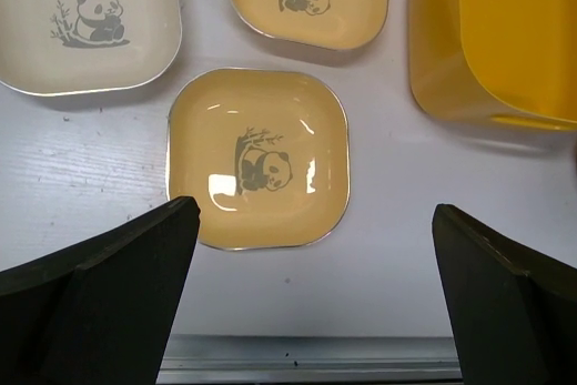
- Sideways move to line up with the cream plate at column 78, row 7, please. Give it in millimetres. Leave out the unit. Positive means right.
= -201
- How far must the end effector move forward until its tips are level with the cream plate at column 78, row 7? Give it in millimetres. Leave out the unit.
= 235
